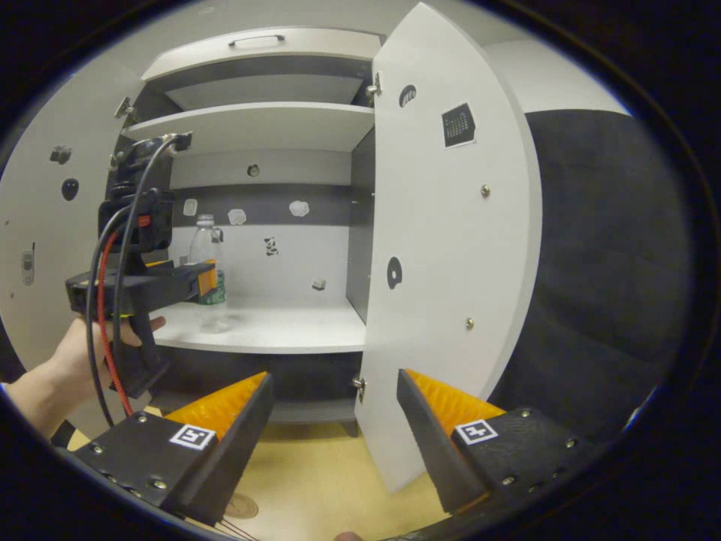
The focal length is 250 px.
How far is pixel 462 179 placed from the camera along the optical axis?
163 millimetres

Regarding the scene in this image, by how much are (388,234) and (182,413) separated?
30.0cm

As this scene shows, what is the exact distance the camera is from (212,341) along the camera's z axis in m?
0.32

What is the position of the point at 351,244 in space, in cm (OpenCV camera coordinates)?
(-2.3, -7.5, 61.2)

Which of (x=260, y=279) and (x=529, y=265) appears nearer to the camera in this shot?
(x=529, y=265)

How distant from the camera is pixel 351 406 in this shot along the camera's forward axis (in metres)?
0.45

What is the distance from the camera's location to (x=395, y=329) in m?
0.28

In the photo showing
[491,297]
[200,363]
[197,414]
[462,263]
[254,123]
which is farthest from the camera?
[200,363]

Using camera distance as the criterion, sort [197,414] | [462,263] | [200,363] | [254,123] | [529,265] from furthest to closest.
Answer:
1. [200,363]
2. [254,123]
3. [462,263]
4. [529,265]
5. [197,414]

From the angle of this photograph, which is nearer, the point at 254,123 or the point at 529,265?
the point at 529,265

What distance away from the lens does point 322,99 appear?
20.02 inches

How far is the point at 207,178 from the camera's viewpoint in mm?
498

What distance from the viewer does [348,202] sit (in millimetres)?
624

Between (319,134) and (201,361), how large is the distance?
72.3cm

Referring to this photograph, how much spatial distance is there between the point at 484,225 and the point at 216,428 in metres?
0.20

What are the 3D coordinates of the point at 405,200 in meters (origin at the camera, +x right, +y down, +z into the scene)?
(0.053, -0.089, 0.261)

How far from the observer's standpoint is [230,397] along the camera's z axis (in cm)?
9.5

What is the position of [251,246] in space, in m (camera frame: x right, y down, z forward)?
(-0.274, -0.070, 0.562)

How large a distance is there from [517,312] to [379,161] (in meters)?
0.30

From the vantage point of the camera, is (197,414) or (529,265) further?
(529,265)

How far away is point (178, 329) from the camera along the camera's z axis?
1.085ft

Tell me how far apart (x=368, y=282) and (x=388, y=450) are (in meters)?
0.34

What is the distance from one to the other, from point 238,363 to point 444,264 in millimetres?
590
